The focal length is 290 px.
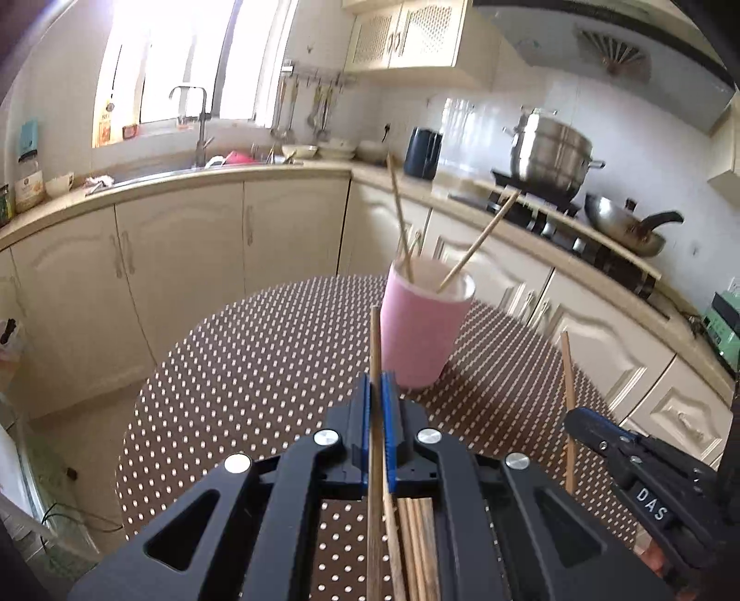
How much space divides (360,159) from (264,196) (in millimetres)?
820

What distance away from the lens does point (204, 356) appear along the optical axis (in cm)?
26.7

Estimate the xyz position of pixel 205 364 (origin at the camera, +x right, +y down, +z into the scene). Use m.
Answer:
(-0.175, 0.058, 0.257)

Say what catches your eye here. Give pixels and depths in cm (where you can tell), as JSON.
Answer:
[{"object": "wooden chopstick", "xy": [375, 352]}, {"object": "surface run cream cabinets", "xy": [185, 259], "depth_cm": 77.5}, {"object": "pink cup", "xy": [423, 328], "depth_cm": 24.6}]

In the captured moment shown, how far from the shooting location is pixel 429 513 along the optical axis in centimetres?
17.3

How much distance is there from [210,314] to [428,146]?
110.6 cm

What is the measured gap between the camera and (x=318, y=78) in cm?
116.8

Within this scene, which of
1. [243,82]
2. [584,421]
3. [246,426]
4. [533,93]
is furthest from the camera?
[243,82]

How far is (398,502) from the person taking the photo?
181mm

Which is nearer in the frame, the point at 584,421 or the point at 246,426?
the point at 584,421

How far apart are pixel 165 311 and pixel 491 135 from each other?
5.196ft

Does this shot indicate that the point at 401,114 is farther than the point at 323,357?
Yes

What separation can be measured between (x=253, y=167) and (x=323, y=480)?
1009 millimetres

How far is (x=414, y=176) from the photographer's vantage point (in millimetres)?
1138

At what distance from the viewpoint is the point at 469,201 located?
0.862 meters

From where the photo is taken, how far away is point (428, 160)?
108.3cm

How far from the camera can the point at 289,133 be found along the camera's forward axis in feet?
4.196

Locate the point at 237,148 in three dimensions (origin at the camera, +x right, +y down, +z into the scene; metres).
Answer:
(-0.671, -0.801, 1.137)
